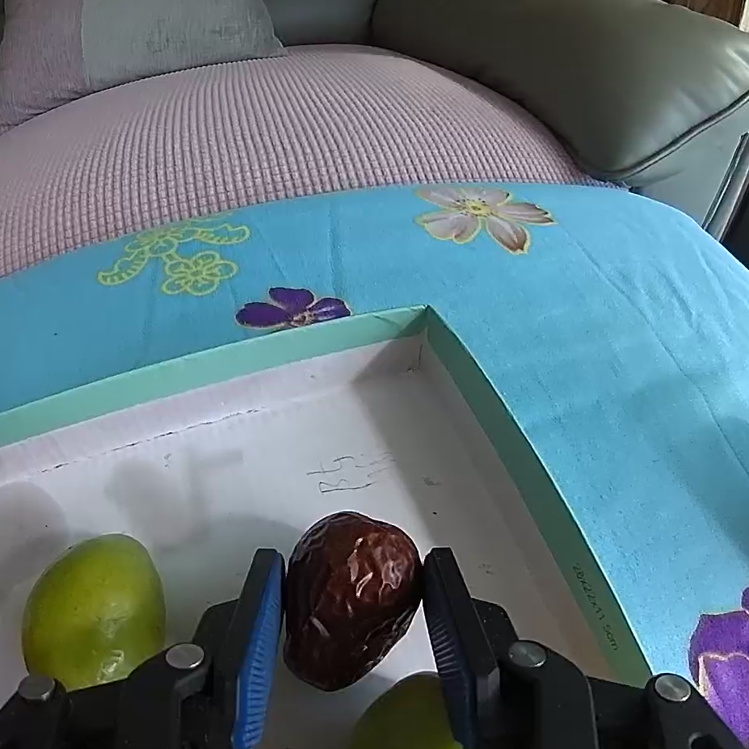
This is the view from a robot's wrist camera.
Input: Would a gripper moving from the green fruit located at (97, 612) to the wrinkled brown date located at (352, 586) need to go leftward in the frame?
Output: no
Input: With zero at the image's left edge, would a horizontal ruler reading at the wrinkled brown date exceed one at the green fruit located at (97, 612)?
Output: yes
